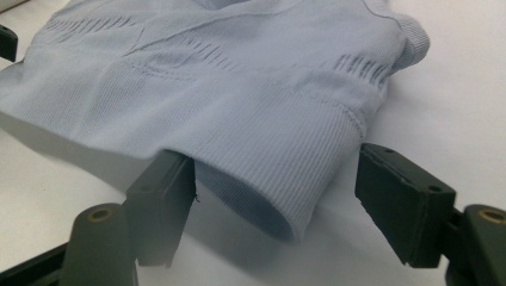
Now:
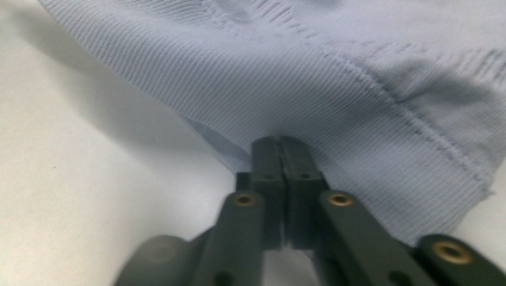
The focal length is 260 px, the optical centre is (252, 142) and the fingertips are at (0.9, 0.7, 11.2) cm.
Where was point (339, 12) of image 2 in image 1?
[257, 43]
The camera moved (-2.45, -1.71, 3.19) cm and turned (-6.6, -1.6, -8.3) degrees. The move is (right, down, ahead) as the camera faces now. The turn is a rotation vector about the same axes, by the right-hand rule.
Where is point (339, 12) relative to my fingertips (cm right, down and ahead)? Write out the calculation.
Same point in image 1: (257, 43)
Lens distortion: small
Without the rotation = (257, 43) rotated by (6.6, 1.6, 8.3) degrees = (282, 9)
Shift in x = 282 - 339 = -57 px
Pixels from centre = 282 - 252 = 30 px
Depth = (focal length * move right - pixels from centre * move ahead) / shift = (260 * (-2.45) - 30 * 3.19) / (-57) = (-637 - 95.7) / (-57) = -732.7 / (-57) = 12.9 cm
Right of the camera = (x - centre x) * depth / focal length = (339 - 252) * 12.9 / 260 = 4.3 cm
Down from the camera = (y - centre y) * depth / focal length = (12 - 142) * 12.9 / 260 = -6.5 cm
Offset = (right, down, depth) - fingertips = (4.3, -6.5, 12.9) - (0.9, 0.7, 11.2) = (3.4, -7.2, 1.7) cm
Would the fingertips close on that exact spot? no
